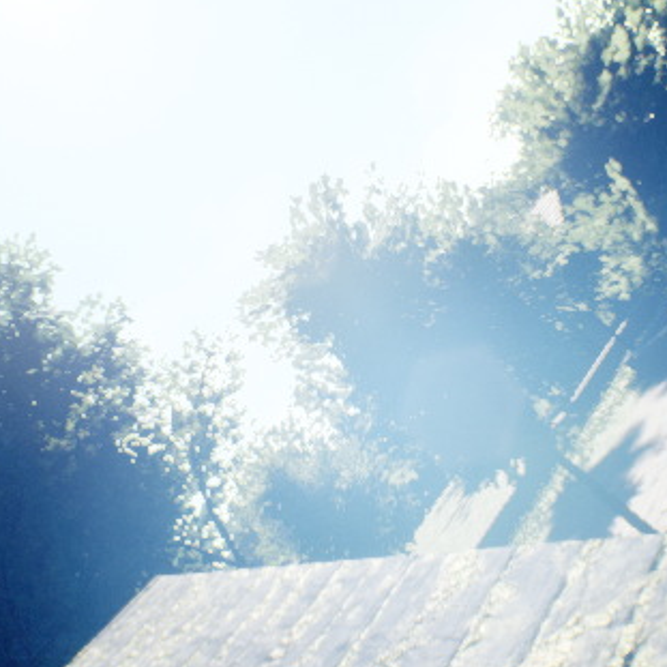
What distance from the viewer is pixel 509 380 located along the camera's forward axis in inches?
466

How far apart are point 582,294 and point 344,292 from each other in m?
16.9

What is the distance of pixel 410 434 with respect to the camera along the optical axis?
12591mm

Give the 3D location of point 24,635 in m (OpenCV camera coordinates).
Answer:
(-12.73, 12.52, 29.63)

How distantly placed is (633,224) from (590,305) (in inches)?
867

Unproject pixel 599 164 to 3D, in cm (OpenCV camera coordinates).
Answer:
(325, -206, 811)

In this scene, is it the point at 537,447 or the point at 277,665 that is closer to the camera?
the point at 277,665

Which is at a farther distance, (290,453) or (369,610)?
(290,453)

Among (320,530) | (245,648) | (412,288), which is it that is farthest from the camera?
(320,530)

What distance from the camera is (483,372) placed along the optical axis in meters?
12.5

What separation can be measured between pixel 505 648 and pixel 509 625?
4.5 inches

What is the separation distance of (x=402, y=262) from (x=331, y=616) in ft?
31.2

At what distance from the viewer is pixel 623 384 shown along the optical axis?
81.5 ft

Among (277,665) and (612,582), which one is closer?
(612,582)

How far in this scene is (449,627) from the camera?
2854mm

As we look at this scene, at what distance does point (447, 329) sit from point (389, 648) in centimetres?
948

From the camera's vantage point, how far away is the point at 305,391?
13.7 m

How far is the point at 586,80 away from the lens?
8.26 metres

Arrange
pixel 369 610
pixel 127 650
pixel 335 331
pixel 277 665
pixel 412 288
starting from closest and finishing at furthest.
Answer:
1. pixel 369 610
2. pixel 277 665
3. pixel 127 650
4. pixel 335 331
5. pixel 412 288

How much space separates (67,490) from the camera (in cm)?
3587

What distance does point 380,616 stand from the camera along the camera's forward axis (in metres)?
3.37

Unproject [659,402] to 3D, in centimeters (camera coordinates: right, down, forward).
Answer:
(920, 191, 1889)

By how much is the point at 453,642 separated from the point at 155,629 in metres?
4.27
